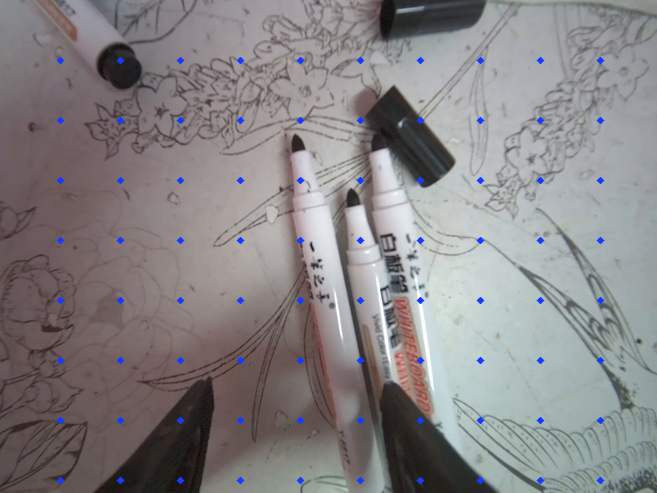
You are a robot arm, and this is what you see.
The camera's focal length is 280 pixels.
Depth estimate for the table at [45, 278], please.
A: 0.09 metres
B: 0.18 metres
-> A
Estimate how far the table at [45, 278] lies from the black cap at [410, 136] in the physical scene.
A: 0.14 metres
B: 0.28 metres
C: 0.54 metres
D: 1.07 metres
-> A
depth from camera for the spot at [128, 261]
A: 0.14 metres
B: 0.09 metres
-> B
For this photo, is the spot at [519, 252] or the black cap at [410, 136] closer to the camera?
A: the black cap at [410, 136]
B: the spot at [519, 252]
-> A
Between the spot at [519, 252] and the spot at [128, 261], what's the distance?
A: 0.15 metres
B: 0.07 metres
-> A
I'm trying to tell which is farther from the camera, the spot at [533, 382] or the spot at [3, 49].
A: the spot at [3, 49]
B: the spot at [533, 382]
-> B
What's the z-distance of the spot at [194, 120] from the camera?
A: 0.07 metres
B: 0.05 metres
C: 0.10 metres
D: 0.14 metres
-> C
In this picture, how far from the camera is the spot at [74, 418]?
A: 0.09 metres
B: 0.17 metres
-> A
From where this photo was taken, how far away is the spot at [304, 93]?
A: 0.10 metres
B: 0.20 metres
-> A
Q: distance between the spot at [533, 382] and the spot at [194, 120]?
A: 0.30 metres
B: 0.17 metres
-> B
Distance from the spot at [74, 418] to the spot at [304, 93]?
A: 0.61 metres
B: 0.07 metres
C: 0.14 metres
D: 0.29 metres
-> C
